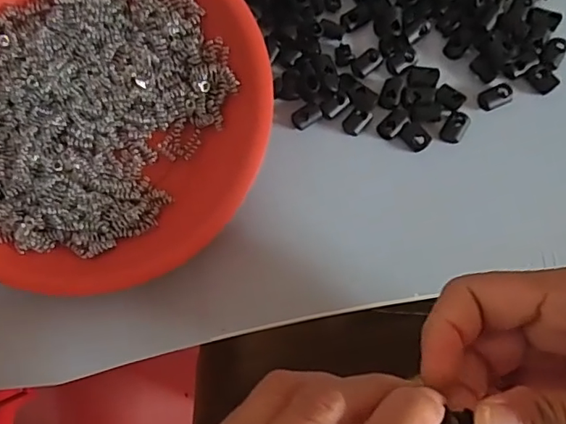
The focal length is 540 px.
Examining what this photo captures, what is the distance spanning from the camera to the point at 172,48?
0.959 feet

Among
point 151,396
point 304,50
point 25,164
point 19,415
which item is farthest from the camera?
point 151,396

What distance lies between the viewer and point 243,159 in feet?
0.894

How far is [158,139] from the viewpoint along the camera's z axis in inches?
11.35

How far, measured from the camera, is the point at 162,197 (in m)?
0.281

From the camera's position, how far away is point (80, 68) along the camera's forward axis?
282 mm

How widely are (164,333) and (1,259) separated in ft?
0.301

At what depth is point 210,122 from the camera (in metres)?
0.288

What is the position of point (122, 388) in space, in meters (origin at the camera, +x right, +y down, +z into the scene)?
(-0.295, 0.323, 0.940)

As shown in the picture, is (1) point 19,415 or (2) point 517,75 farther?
(1) point 19,415

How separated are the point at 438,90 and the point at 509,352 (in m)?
0.144

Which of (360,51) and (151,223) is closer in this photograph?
(151,223)

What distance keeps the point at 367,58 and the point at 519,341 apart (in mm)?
167

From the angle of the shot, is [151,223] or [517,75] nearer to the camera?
[151,223]

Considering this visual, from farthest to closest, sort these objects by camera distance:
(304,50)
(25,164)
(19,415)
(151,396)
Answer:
(151,396) > (19,415) > (304,50) > (25,164)

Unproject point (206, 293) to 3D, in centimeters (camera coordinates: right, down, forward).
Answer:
(-4.1, 4.3, 27.8)

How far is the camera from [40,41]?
11.02 inches

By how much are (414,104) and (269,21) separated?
0.301 ft

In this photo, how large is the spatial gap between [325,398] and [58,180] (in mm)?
178

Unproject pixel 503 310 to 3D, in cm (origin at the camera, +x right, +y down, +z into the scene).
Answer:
(8.2, 3.8, 21.6)

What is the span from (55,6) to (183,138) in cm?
10.2

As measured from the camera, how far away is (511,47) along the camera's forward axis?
0.311 metres

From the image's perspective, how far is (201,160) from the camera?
28.7 cm
